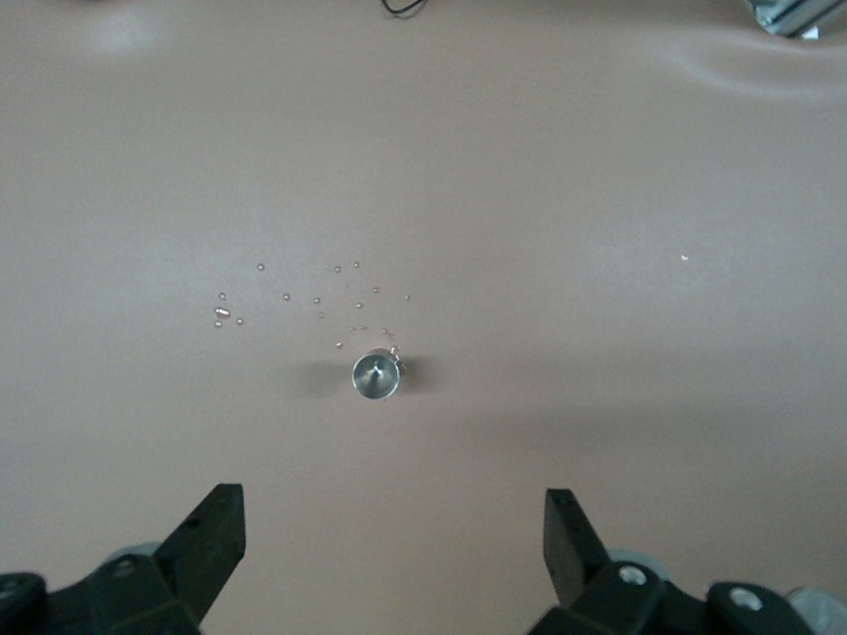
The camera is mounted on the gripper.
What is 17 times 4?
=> It's 68
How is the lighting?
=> The lighting is rather dim and soft, with faint reflections on the surface.
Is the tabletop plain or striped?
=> Plain
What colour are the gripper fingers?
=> The gripper fingers are black.
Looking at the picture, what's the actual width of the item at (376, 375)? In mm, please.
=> The item at (376, 375): about 49 millimetres.
